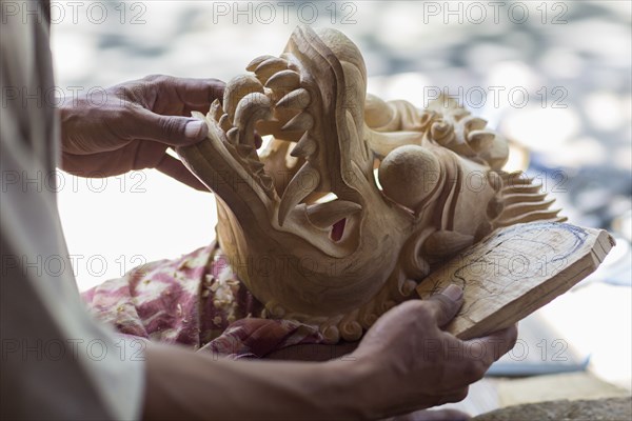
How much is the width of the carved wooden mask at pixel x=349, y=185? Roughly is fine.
About 9 in, judging by the image.
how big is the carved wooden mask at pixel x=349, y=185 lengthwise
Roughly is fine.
around 13 in
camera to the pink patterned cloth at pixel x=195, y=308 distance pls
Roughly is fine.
Close to 41 in.
